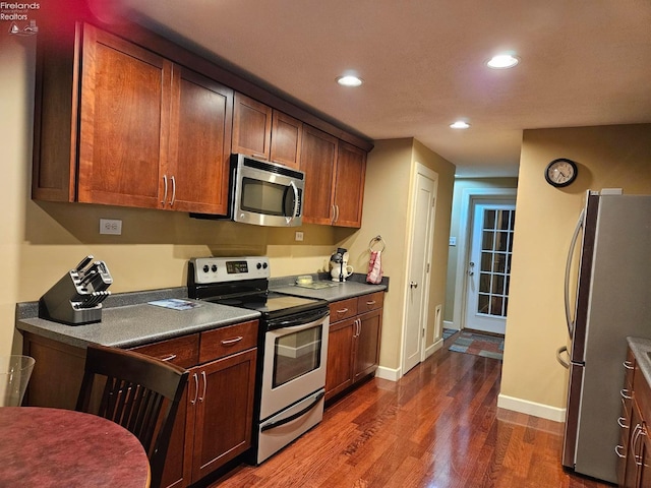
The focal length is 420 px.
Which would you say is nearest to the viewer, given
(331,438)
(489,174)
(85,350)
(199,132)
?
(85,350)

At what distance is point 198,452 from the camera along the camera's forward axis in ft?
6.64

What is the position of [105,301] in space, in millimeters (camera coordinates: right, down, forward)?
(-1128, 294, 2158)

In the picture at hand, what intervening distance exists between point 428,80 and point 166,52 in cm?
141

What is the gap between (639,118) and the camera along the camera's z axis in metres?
2.86

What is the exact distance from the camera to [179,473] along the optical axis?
1920mm

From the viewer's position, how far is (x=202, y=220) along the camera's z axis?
2709mm

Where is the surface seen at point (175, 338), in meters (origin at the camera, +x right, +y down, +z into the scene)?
(-0.66, 0.41, 1.84)

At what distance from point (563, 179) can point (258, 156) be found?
7.47 feet

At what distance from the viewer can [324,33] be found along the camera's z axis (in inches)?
75.2

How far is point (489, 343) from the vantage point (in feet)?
18.2

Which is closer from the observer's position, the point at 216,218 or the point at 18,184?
the point at 18,184

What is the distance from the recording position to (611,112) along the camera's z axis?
2.76m

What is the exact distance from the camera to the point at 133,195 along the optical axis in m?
1.99

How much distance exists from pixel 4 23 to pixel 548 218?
3494 millimetres

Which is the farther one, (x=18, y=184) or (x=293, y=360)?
(x=293, y=360)

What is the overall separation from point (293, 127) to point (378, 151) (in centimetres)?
121

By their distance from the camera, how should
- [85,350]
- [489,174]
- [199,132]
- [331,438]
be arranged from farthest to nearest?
[489,174]
[331,438]
[199,132]
[85,350]

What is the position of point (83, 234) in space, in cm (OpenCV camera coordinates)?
(-119, -5, 207)

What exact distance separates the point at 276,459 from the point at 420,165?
282cm

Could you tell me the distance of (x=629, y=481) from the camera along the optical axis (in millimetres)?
1951

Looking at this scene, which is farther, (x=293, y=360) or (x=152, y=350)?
(x=293, y=360)

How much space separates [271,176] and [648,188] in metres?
2.64
